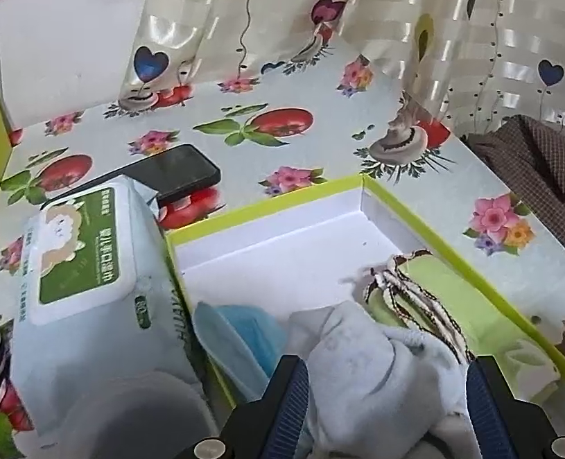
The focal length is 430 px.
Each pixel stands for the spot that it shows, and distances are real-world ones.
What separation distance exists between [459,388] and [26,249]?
0.24 meters

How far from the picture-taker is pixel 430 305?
202 millimetres

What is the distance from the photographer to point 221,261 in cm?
29.1

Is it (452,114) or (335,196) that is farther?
(452,114)

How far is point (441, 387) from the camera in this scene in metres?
0.14

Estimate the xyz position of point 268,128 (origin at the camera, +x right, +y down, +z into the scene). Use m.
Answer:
(-0.018, -0.108, 0.452)

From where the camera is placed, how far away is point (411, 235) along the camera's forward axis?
0.905 ft

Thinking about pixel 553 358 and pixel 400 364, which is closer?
pixel 400 364

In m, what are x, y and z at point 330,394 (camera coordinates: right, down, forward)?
(0.016, 0.060, 0.147)

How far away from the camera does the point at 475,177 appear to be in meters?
0.32

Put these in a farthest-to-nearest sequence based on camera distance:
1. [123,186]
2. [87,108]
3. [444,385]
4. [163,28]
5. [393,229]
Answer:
[87,108] > [163,28] > [393,229] > [123,186] > [444,385]

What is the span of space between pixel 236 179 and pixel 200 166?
37mm

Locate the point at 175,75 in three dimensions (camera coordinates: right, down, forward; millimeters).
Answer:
(-147, -198, 520)

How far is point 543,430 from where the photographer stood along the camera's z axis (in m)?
0.07

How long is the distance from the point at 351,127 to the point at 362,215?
142 millimetres

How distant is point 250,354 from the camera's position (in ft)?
0.62

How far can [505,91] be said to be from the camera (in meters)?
0.66

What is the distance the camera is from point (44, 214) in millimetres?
239

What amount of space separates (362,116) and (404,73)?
224 mm

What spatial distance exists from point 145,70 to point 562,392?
1.771 ft

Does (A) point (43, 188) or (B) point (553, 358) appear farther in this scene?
(A) point (43, 188)

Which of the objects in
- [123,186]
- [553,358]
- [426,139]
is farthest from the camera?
[426,139]

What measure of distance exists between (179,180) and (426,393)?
28.4cm
